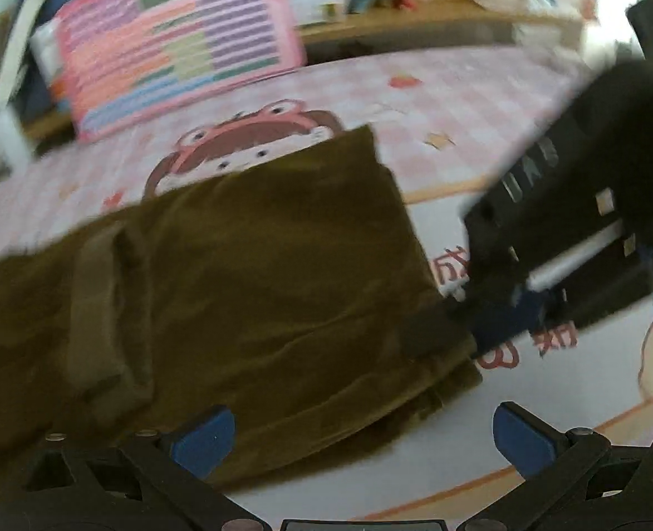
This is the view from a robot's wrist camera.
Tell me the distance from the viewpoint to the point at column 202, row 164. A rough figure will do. 15in
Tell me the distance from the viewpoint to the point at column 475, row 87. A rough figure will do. 17in
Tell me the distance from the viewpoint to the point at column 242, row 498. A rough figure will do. 7in
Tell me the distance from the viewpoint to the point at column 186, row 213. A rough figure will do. 12in
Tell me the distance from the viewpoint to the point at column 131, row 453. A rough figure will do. 3in
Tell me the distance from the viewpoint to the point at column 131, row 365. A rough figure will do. 8in
